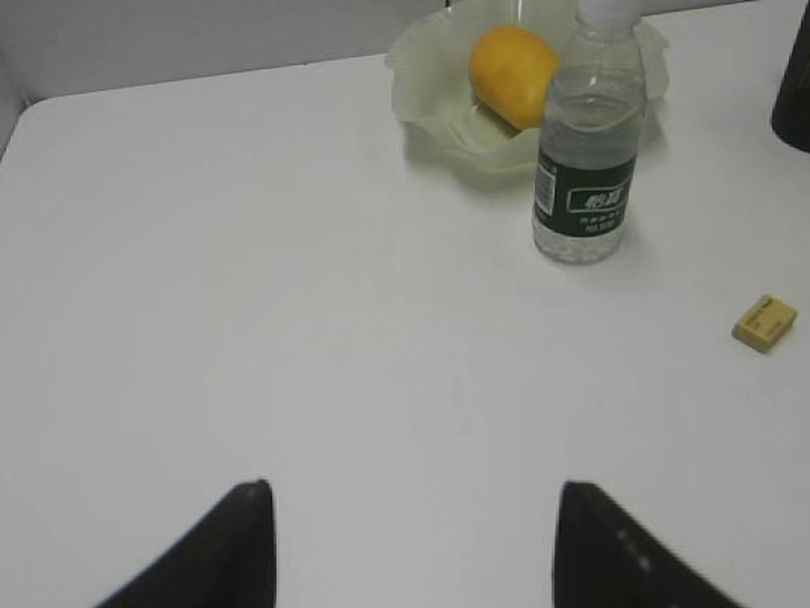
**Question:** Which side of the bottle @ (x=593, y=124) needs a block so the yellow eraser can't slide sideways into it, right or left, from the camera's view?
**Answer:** right

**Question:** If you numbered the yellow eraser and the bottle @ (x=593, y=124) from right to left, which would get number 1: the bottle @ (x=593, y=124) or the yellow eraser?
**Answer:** the yellow eraser

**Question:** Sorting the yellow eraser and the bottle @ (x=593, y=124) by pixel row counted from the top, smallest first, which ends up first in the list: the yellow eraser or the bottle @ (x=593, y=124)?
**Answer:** the bottle

